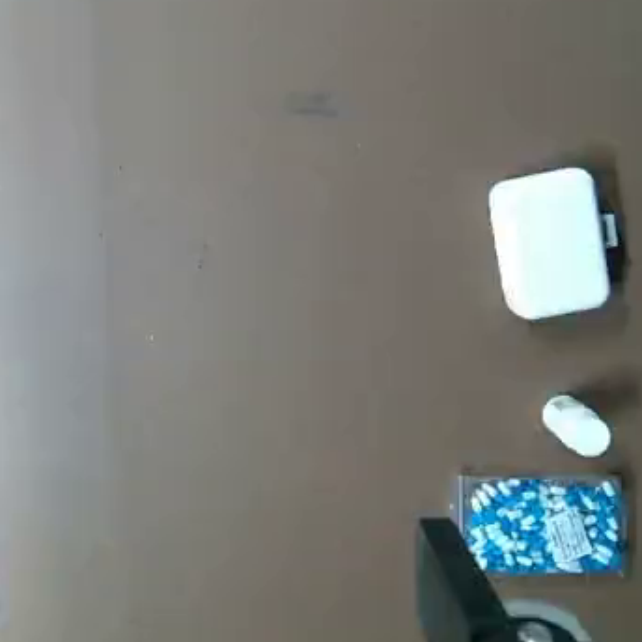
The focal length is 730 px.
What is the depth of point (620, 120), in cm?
56.0
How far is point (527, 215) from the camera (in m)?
0.535
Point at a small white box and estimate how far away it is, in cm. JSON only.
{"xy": [549, 232], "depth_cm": 53.5}
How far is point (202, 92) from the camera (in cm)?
57.1
